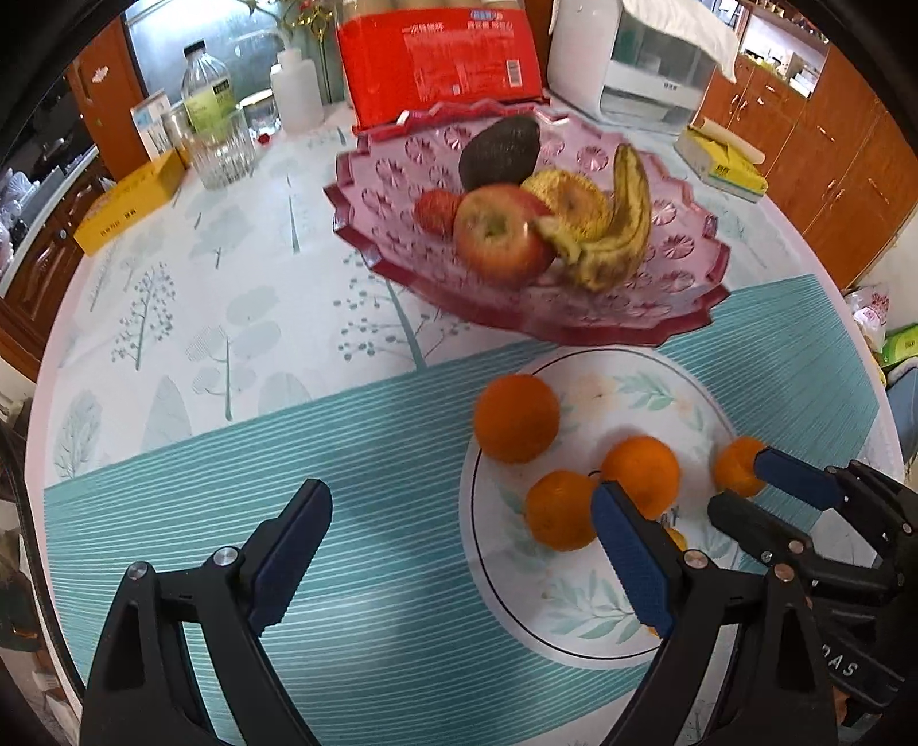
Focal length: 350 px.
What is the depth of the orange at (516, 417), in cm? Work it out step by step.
Actual span ≈ 4.1 cm
Endpoints: (516, 375), (516, 463)
Span in pixels = 463 - 375 = 88 px
Distance from the camera = focal length * actual span / span in pixels = 350 * 4.1 / 88 = 16.3 cm
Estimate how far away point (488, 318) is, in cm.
13.8
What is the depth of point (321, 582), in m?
0.154
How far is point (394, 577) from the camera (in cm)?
15.8
